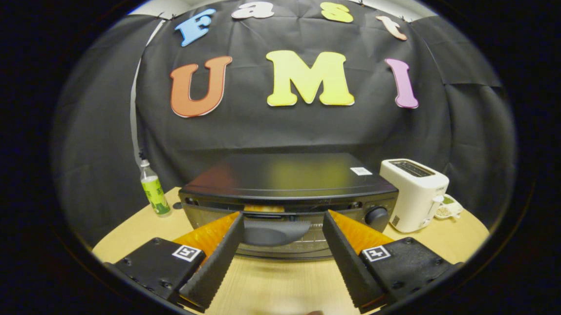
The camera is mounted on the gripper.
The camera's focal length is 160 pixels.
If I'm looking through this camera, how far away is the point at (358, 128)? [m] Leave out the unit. 0.559
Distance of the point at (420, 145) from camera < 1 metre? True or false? true
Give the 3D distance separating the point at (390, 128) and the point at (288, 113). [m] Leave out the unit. 0.439
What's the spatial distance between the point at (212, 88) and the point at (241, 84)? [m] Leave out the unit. 0.127
